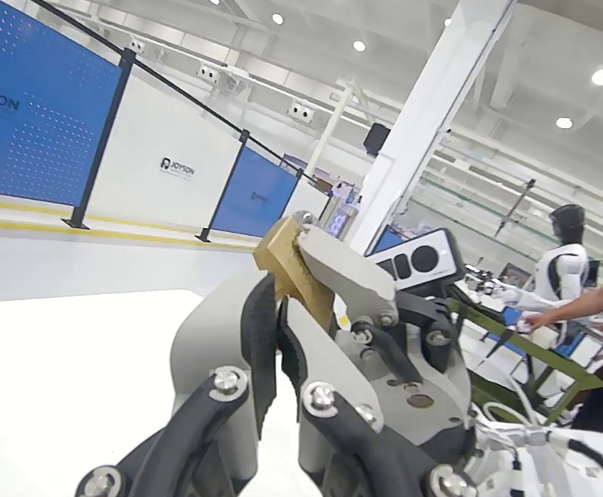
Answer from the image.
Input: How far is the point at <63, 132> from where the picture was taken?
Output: About 6.9 ft.
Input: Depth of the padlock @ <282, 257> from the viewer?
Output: About 0.4 ft.
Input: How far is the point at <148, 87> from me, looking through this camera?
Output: About 8.3 ft.
